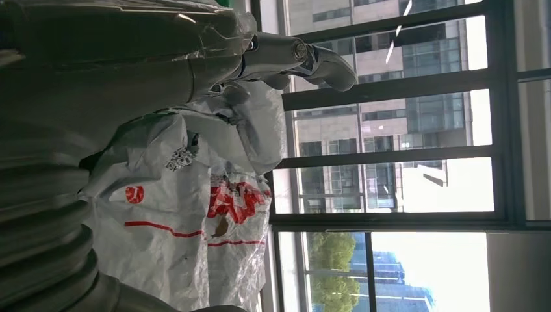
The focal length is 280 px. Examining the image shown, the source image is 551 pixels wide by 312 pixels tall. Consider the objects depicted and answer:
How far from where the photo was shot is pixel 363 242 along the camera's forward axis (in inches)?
115.36

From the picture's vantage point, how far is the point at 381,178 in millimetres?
2796

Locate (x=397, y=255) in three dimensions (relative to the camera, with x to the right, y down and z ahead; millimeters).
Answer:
(1218, 987, 2810)

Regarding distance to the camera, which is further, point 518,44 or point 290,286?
point 290,286

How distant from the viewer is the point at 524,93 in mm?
2342

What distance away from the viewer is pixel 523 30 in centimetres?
229.0

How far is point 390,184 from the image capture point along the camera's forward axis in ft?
9.084

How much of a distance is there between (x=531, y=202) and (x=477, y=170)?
472 mm

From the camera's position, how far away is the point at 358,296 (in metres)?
2.965

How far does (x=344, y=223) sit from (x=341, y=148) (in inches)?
30.12

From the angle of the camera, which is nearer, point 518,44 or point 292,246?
point 518,44

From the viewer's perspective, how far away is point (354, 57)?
2801 millimetres

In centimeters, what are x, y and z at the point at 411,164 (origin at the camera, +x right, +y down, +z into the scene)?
(130.2, 7.0, 269.3)

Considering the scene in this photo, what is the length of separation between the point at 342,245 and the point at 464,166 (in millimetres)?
1396

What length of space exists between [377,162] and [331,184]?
1.710 ft

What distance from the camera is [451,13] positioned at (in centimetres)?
245.6

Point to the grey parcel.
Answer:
[189,214]
